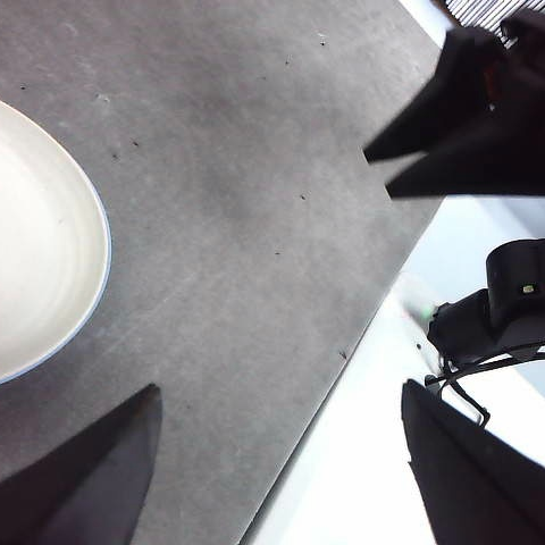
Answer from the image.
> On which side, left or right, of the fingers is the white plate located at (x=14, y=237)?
Left, as far as I can tell.
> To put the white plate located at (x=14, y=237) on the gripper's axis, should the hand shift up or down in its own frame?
It's down.
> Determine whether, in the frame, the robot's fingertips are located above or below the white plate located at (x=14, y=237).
The robot's fingertips appear below the white plate located at (x=14, y=237) in the frame.
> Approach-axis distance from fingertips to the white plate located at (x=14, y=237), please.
0.206 m along the approach axis.
